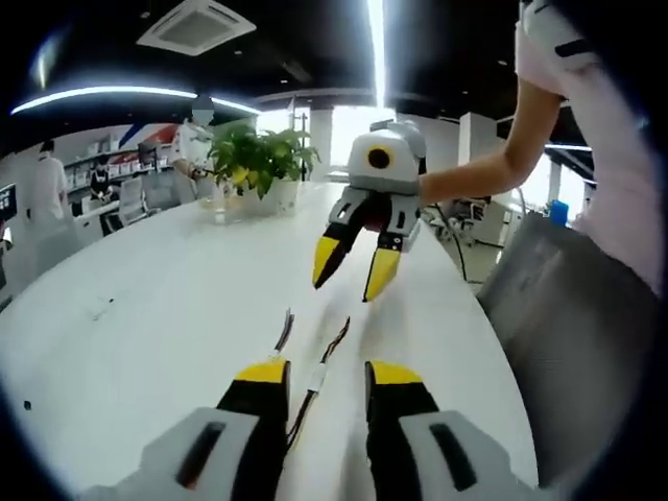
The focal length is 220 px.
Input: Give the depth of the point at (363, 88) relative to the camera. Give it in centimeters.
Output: 382.1 centimeters.
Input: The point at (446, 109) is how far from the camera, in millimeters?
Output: 3754 millimeters.
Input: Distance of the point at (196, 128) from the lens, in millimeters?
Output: 1053 millimeters.
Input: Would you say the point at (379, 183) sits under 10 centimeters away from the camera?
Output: No.
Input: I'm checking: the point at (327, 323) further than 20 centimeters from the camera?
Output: Yes.
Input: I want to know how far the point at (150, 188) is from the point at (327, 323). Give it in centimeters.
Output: 292.2 centimeters.
